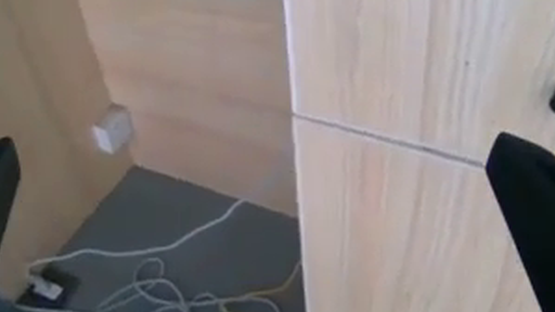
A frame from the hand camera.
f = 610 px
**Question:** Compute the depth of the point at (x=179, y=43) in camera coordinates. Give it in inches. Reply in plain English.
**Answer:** The point at (x=179, y=43) is at a depth of 47.2 inches.

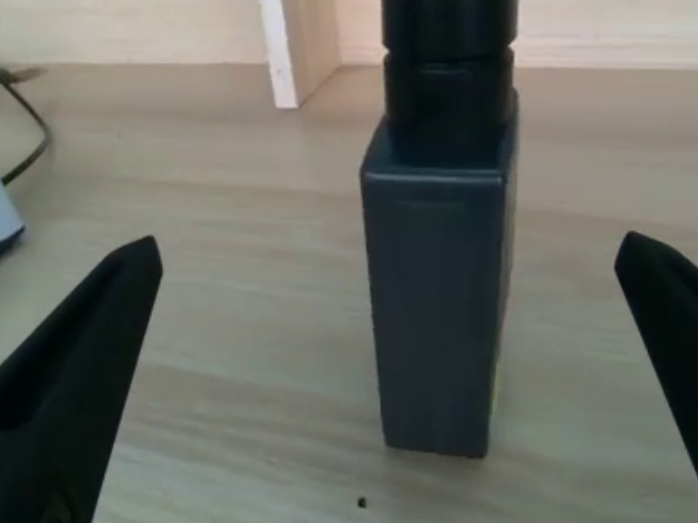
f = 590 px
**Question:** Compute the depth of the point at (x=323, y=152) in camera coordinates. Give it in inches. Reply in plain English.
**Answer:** The point at (x=323, y=152) is at a depth of 14.4 inches.

